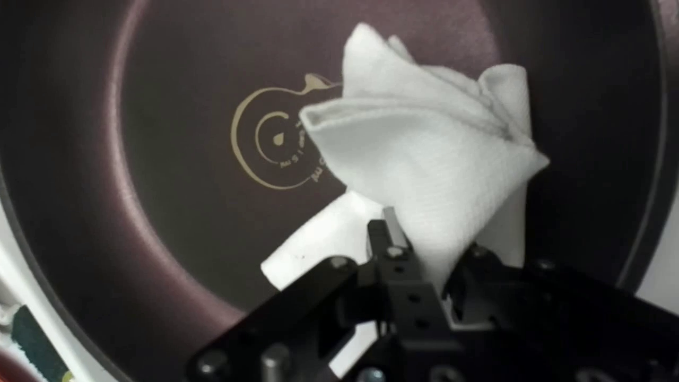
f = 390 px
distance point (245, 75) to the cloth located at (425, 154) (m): 0.123
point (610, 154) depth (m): 0.133
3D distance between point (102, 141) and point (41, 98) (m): 0.039
